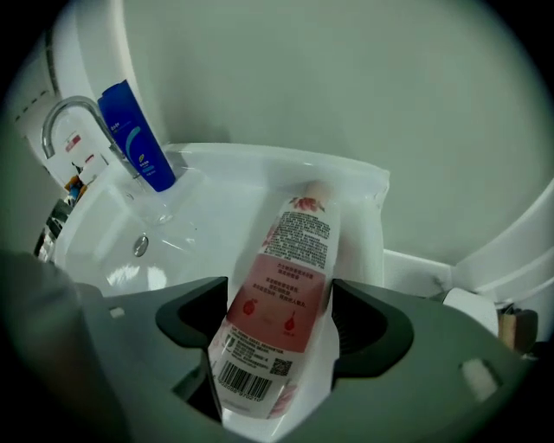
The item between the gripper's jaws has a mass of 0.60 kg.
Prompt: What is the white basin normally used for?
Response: Washing hands and face

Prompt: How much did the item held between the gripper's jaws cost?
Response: Can't tell from the photo

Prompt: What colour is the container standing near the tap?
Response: Blue

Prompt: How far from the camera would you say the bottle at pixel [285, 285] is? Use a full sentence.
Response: The bottle at pixel [285, 285] sits 7.0 cm from the camera.

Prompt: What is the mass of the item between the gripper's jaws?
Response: The item's mass is 0.60 kg.

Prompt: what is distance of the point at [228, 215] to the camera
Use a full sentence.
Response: Measured from the camera, the point at [228, 215] is 16.6 cm away.

